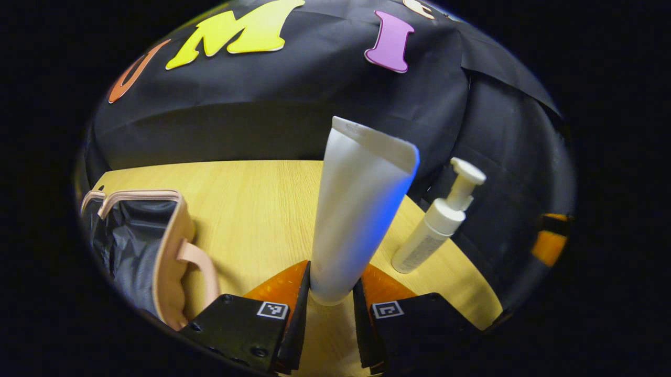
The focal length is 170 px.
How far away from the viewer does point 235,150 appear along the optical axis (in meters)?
0.36

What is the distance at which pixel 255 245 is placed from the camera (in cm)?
19.5

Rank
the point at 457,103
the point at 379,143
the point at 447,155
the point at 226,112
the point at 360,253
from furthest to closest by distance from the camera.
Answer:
the point at 447,155 → the point at 457,103 → the point at 226,112 → the point at 360,253 → the point at 379,143

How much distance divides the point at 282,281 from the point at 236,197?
0.23 meters

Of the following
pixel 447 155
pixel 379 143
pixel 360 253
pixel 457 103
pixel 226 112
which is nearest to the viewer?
pixel 379 143

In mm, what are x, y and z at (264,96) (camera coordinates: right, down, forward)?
(-160, -244, 299)

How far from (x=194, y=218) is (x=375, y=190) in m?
0.29

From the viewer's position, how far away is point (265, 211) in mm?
255

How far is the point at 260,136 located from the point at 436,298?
17.38 inches

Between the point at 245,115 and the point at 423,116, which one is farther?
the point at 423,116

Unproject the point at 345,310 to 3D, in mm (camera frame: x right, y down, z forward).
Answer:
(11, 152, 138)

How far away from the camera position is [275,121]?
349mm

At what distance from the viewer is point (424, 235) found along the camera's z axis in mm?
163

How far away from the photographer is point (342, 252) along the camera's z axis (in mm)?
77

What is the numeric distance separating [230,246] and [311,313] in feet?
0.47

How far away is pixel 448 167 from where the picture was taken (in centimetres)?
52.6

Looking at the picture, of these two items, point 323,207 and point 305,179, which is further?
point 305,179

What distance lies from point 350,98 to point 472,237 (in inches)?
28.93

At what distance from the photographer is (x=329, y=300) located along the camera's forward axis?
0.363 feet

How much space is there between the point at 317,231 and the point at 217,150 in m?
0.41

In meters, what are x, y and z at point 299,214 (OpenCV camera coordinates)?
(-0.059, 0.046, 0.268)

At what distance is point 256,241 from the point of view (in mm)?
201

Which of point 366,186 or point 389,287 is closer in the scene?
point 366,186
